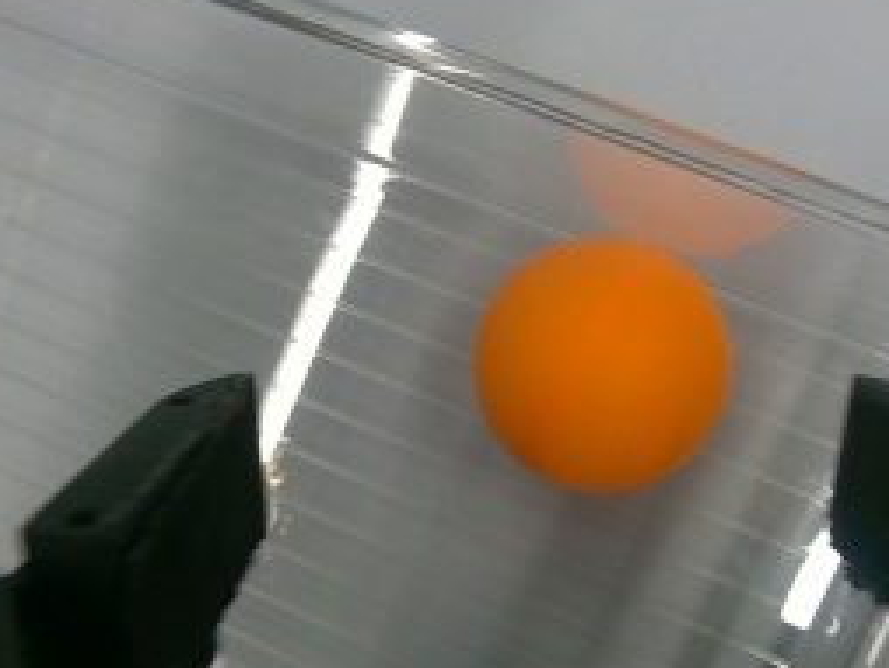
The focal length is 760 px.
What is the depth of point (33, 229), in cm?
16.9
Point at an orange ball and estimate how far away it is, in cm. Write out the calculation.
Pixel: (603, 340)
Edge pixels: (477, 363), (729, 363)
Span in the image = 729 - 477 = 252 px
Physical span ≈ 3.9 cm
Distance = focal length * physical span / span in the image = 760 * 3.9 / 252 = 11.8 cm
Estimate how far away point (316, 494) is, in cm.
16.2
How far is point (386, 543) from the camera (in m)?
0.16
